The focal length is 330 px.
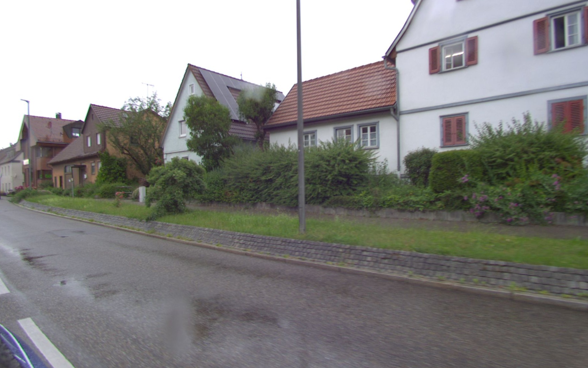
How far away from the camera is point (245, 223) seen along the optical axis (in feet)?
29.8

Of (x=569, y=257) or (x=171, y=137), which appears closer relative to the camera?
(x=569, y=257)

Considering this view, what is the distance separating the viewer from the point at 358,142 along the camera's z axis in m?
12.3

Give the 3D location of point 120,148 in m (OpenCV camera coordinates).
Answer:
(-15.14, -2.98, 28.83)

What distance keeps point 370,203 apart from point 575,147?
5.35 meters

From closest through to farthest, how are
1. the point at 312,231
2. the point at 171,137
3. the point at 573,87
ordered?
the point at 312,231
the point at 573,87
the point at 171,137

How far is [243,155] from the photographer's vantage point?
1678cm

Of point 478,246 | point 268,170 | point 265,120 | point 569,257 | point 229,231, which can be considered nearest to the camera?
point 569,257

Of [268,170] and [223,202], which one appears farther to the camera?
[223,202]

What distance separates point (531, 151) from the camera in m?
8.99

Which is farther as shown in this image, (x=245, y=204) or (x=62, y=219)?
(x=62, y=219)

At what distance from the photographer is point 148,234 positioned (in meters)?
9.97

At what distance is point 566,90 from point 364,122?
6558 millimetres

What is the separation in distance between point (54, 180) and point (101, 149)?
565 inches

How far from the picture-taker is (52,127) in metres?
46.8

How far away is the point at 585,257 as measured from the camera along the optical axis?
478cm

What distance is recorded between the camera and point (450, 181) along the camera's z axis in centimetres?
926

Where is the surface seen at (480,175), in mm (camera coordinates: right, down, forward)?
(5049, -227, 9182)

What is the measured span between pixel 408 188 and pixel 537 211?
10.6 ft

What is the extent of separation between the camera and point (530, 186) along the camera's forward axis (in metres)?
8.22

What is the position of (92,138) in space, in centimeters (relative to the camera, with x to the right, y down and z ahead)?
(-1962, -429, 3217)

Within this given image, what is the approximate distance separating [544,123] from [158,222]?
12.2m

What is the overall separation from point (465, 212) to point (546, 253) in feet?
12.9
